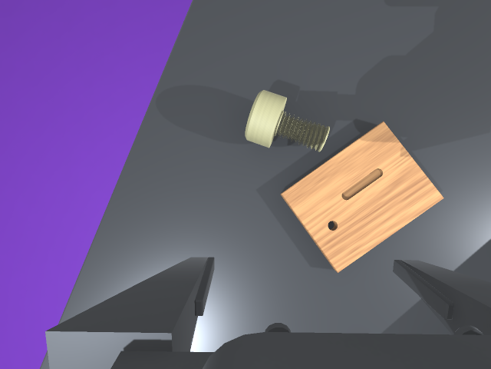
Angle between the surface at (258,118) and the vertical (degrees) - 71 deg
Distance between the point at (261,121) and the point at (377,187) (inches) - 3.9 inches
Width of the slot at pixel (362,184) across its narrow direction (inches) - 0.3 inches
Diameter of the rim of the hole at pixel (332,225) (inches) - 0.3 inches
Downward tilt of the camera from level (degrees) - 84 deg
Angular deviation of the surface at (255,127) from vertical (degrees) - 50 deg
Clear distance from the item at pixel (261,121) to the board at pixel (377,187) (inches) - 0.4 inches
